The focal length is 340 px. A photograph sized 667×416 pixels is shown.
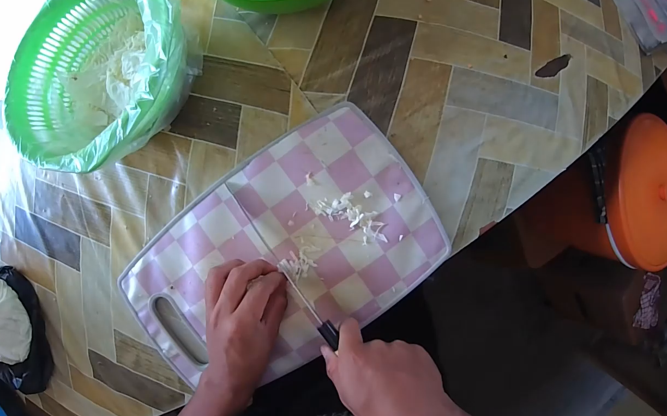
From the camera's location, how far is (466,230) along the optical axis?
14.60 inches

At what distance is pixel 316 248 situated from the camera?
1.158ft

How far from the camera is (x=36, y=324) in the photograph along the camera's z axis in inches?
13.15

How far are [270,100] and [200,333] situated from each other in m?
0.281

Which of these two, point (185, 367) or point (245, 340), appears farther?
point (185, 367)

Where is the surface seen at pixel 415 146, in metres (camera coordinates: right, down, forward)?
(0.093, -0.070, 0.368)

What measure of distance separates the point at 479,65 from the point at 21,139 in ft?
1.737

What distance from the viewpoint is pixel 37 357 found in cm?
32.8

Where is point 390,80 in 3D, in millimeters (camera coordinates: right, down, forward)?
(68, -146, 363)

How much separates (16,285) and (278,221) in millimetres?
427

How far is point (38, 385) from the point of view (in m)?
0.332

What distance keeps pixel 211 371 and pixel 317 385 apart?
0.405ft

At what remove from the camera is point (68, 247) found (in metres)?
0.350

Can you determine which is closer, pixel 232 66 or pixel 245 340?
pixel 245 340

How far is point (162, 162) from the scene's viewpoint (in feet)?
1.162

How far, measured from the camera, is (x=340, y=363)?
27.8 cm

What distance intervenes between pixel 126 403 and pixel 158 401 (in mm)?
64

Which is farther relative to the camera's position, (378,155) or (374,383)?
(378,155)

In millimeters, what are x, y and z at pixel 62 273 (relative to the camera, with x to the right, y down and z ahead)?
(-378, 85, 352)

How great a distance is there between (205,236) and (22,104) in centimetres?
28.0

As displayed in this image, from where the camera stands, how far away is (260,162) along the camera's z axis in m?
0.347
